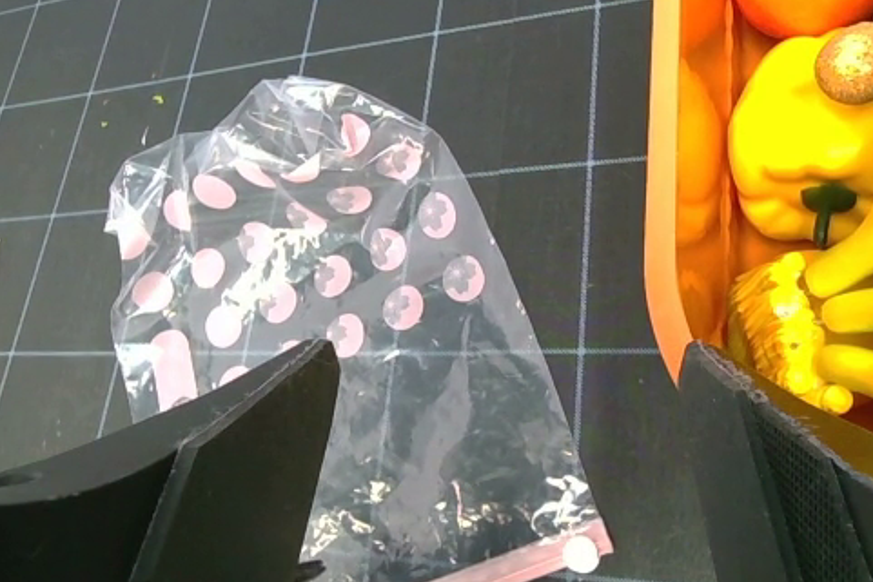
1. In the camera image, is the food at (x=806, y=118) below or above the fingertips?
The food at (x=806, y=118) appears above the fingertips in the camera image.
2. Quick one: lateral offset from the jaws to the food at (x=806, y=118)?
Should be 112 mm right.
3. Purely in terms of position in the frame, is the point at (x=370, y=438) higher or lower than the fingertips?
The point at (x=370, y=438) is lower in the frame.
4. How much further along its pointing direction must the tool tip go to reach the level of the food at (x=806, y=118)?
Estimated 138 mm.
